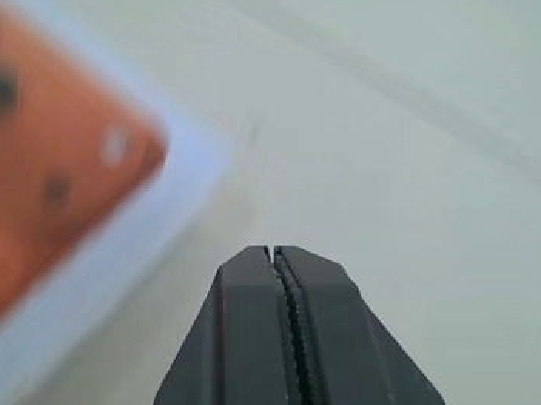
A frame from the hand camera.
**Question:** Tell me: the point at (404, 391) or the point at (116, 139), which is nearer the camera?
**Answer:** The point at (404, 391)

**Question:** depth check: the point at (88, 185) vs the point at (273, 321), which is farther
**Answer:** The point at (88, 185)

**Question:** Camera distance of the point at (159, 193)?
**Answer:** 15.6 centimetres

